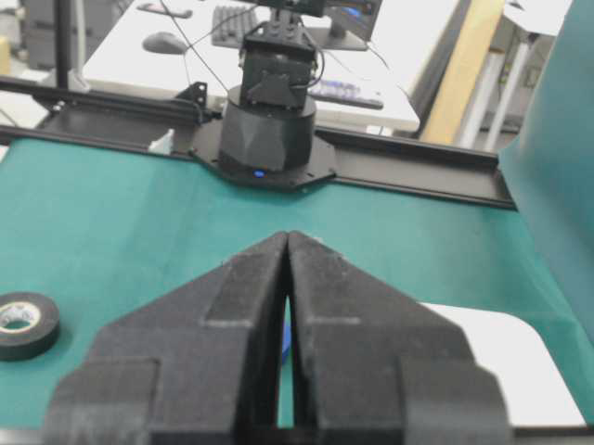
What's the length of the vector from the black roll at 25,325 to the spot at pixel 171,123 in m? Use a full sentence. The actual distance between the black roll at 25,325 and the spot at pixel 171,123 is close to 0.461 meters.
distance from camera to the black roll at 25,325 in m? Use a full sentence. The distance from the camera to the black roll at 25,325 is 0.499 meters.
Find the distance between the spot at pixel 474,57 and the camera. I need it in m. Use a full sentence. The camera is separated from the spot at pixel 474,57 by 2.091 meters.
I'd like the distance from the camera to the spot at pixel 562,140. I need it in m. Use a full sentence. The spot at pixel 562,140 is at a depth of 0.718 meters.
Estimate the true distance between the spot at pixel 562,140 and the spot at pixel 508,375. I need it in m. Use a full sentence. The actual distance between the spot at pixel 562,140 and the spot at pixel 508,375 is close to 0.317 meters.
